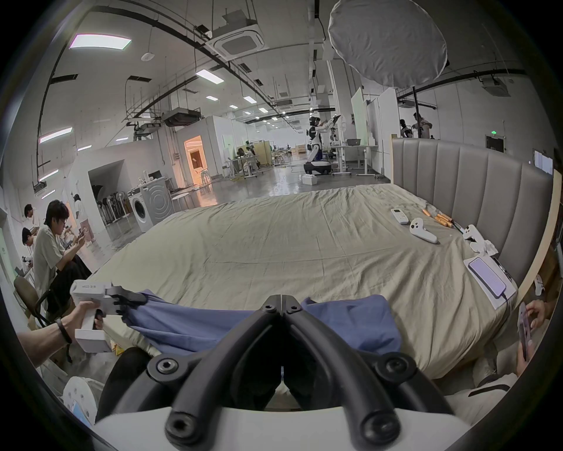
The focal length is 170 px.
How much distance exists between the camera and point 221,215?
101.1 centimetres

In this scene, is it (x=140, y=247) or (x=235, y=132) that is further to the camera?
(x=235, y=132)

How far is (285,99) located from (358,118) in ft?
15.292

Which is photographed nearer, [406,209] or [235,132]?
[406,209]

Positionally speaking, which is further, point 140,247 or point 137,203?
point 137,203

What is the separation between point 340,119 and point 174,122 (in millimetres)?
6680

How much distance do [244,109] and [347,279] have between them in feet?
27.959

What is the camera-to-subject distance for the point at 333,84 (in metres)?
4.345

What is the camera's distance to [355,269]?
428 millimetres

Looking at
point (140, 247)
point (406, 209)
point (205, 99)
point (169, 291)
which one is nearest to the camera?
point (169, 291)

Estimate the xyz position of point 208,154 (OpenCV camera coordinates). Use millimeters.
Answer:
(-3257, -3175, 6566)

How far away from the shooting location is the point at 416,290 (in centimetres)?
30.4

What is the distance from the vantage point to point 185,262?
0.582 m

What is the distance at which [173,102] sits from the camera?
199.47 inches

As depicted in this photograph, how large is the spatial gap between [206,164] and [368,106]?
6667mm

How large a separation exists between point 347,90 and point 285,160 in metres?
3.856

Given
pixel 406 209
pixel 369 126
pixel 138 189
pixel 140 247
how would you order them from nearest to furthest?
pixel 406 209
pixel 140 247
pixel 138 189
pixel 369 126

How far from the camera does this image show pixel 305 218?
77.5 centimetres

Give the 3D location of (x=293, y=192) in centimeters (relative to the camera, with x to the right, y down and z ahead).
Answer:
(21.9, -61.9, 309.2)

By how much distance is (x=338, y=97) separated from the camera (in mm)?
4516

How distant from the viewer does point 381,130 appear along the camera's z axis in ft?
8.709

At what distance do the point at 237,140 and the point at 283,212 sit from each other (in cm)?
752.5

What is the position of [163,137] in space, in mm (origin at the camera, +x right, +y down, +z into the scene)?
(-5447, -4062, 5713)
